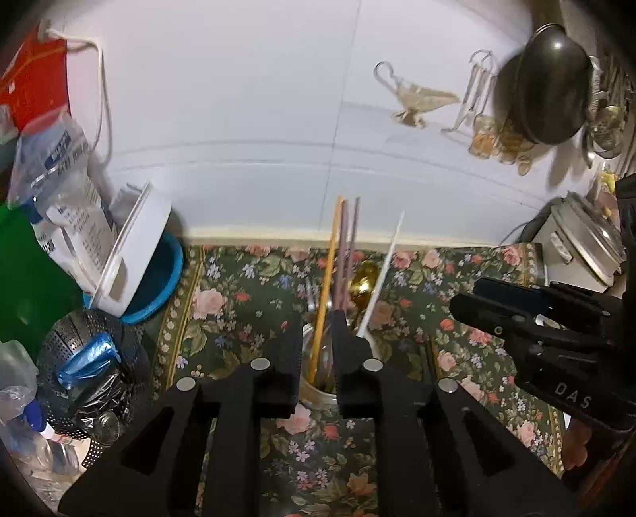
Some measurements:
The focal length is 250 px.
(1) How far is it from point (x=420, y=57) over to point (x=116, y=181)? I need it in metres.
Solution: 0.483
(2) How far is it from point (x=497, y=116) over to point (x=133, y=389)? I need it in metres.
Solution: 0.632
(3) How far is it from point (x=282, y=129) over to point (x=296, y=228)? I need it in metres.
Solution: 0.170
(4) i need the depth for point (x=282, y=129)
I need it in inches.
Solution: 11.1
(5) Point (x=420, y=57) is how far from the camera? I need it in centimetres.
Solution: 21.1
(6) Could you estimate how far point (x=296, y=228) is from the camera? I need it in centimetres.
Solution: 40.6
